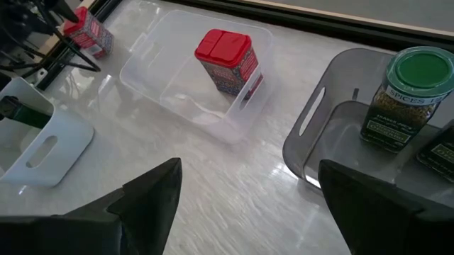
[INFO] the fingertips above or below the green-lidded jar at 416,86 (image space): Below
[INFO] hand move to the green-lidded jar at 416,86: Right by 12 centimetres; up by 3 centimetres; forward by 6 centimetres
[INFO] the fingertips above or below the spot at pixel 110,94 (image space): Below
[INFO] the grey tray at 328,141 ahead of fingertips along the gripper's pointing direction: 16 centimetres
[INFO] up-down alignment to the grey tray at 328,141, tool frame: Down by 5 centimetres
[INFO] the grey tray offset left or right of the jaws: Right by 11 centimetres
